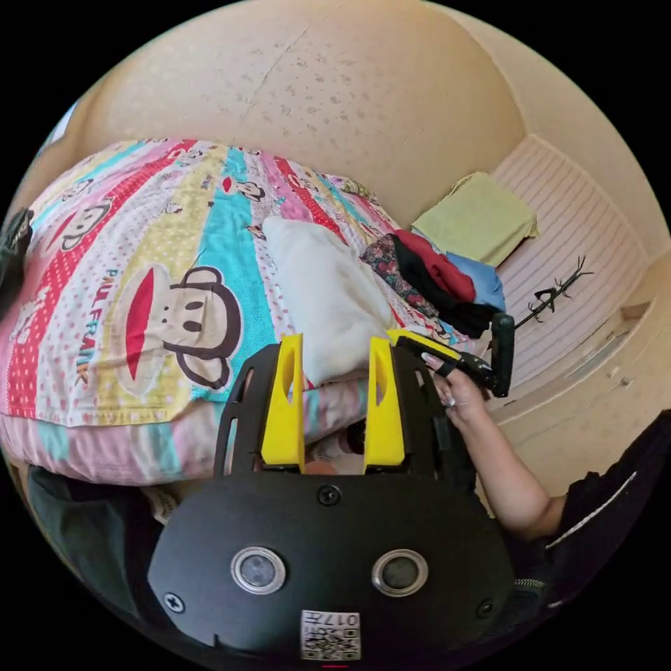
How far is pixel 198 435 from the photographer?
0.542 ft

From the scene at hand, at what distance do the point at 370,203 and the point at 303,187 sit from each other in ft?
2.56

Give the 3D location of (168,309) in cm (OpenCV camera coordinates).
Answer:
(-22.0, -4.4, 19.9)

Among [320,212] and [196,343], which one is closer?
[196,343]

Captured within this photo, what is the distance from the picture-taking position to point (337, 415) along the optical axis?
0.29 m

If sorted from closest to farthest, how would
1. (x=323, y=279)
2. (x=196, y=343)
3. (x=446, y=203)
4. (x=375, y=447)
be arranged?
(x=375, y=447), (x=196, y=343), (x=323, y=279), (x=446, y=203)

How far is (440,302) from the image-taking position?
61.8 centimetres

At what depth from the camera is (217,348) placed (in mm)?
214

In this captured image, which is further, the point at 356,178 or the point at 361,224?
the point at 356,178

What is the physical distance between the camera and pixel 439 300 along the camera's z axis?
612 mm

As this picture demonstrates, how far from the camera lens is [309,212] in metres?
0.62

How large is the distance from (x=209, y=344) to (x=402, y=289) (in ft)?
1.90

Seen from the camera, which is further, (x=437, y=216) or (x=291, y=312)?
(x=437, y=216)

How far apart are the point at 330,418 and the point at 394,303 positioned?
0.38 m

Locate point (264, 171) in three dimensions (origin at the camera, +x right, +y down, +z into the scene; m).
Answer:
(-0.389, -0.907, 0.767)

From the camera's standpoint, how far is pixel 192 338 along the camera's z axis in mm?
201

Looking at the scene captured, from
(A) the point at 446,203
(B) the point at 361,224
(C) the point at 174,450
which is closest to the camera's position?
(C) the point at 174,450

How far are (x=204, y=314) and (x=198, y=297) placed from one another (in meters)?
0.03

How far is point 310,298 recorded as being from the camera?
0.26 metres

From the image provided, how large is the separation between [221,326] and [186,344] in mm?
53

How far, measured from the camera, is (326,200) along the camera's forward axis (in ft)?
2.82

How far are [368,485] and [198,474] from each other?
0.769 feet

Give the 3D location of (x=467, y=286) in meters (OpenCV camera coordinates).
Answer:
(0.456, -0.197, 0.592)
